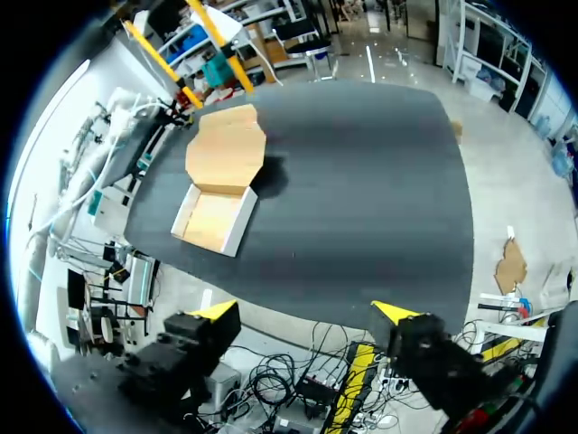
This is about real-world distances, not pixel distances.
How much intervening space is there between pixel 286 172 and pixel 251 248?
18.2 cm

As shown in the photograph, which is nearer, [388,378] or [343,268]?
[343,268]

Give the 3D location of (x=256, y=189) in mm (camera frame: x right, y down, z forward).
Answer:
(-104, -96, 414)

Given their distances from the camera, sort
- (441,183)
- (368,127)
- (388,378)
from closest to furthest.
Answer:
(441,183) < (368,127) < (388,378)

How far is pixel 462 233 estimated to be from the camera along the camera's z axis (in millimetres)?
268

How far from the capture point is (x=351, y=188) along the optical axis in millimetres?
355

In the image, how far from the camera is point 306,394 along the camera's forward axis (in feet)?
2.442

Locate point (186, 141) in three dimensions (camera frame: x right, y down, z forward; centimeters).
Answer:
(-47.9, -37.4, 61.2)

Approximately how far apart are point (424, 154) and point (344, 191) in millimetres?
219

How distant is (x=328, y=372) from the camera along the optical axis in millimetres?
787

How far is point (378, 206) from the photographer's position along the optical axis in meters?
0.330

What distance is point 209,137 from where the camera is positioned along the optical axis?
15.04 inches

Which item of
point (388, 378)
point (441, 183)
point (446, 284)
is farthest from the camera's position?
point (388, 378)

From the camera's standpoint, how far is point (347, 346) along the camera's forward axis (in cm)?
87.0

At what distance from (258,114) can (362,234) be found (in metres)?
0.503

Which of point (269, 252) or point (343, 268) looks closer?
point (343, 268)

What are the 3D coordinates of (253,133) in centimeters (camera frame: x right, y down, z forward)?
(-9.9, -20.1, 34.0)

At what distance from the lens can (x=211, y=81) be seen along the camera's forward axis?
185.9 centimetres

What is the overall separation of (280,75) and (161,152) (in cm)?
230.4

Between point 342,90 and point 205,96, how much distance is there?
110.72 inches

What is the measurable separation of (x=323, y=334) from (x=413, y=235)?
33.33 inches

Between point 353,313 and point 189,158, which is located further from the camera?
point 189,158

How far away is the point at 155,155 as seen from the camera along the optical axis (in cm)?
68.8
